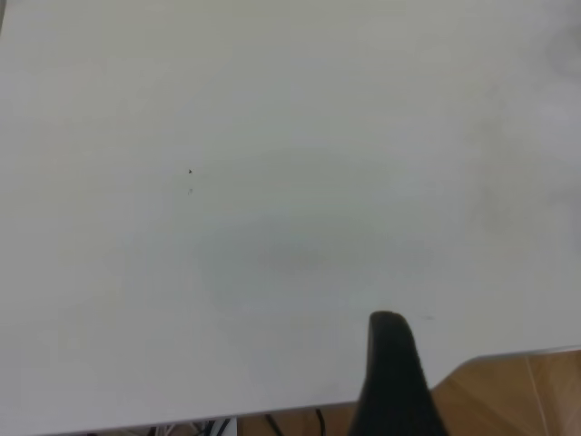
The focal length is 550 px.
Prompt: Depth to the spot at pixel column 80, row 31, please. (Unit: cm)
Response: Maybe 61.6 cm.

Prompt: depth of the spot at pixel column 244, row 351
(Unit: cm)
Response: Close to 46.5 cm.

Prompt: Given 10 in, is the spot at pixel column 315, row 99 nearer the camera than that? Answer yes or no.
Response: No

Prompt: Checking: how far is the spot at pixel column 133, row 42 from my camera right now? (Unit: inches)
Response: It's about 23.9 in away.

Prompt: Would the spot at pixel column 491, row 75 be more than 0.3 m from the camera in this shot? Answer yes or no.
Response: Yes

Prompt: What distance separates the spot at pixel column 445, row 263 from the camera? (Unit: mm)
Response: It's 487 mm away.

